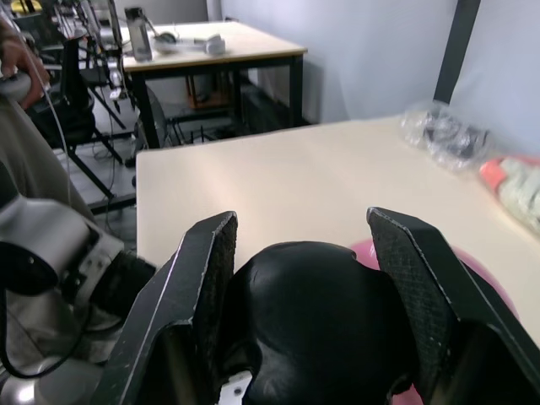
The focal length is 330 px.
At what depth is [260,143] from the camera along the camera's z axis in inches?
32.66

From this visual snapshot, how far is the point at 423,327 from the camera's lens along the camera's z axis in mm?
64

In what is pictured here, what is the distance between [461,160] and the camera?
67.8 centimetres

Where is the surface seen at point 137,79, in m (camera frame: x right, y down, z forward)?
(-0.542, -0.522, 1.403)

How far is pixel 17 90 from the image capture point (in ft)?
2.212

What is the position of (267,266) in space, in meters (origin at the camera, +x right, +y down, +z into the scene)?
(0.001, 0.015, 0.079)

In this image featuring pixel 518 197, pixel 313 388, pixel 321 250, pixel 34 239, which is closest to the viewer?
pixel 313 388

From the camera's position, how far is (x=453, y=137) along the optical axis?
2.299ft

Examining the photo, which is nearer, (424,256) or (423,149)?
(424,256)

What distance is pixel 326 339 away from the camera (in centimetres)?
6.3

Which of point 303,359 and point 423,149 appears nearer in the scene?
point 303,359

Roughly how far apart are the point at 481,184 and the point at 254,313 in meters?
0.721

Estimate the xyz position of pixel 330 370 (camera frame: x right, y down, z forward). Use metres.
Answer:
(0.012, 0.031, 0.060)

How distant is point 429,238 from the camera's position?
69mm

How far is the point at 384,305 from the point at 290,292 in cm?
2.1

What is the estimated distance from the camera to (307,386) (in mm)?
58

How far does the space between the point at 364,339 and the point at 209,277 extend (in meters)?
0.033

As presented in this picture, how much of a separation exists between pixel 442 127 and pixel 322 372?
0.802 meters

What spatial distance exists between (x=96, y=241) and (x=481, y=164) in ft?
2.338

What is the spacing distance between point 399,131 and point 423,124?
0.316 feet

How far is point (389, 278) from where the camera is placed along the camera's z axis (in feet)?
0.262

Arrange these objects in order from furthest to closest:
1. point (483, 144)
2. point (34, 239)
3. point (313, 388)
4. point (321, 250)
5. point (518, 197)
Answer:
point (483, 144) → point (518, 197) → point (34, 239) → point (321, 250) → point (313, 388)

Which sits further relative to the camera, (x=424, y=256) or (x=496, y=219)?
(x=496, y=219)
